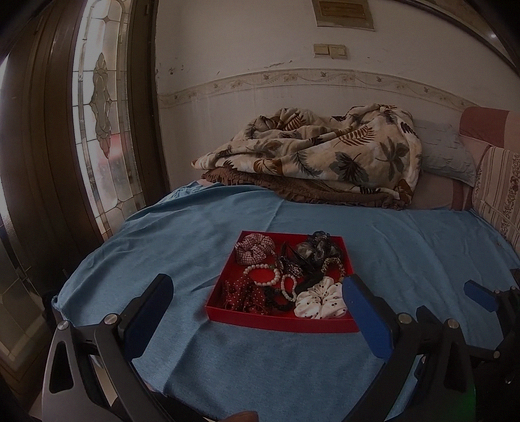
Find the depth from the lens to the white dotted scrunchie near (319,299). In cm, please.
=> around 27.9 cm
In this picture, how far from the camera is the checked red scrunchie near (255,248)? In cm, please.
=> around 40.2 cm
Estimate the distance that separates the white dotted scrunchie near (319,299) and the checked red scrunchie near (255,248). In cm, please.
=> around 17.1 cm
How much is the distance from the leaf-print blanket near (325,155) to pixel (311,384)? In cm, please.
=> around 66.0 cm
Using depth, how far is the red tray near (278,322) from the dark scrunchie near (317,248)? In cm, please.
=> around 17.9 cm
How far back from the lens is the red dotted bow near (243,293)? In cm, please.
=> around 29.3 cm
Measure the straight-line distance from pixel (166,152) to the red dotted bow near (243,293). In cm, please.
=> around 120.4 cm
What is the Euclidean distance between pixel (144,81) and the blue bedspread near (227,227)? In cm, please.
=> around 109.0 cm
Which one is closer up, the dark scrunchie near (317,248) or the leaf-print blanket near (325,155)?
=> the dark scrunchie
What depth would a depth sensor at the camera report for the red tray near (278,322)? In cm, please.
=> around 25.2 cm
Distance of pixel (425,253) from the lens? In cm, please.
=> around 37.7 cm
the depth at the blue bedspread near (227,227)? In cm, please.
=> around 56.7 cm
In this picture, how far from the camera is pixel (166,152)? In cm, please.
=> around 118.4 cm
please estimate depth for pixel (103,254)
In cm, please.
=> around 41.8 cm
